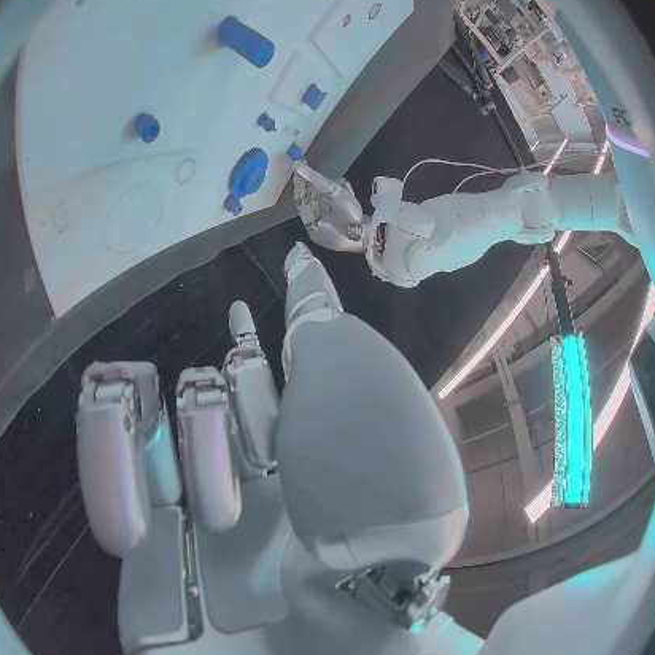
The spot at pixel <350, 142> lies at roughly 19.5 inches from the camera.
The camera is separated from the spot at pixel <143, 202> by 5.2 inches.
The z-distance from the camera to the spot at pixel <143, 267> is 7.4 inches.
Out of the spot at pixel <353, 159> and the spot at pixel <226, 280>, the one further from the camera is the spot at pixel <226, 280>.
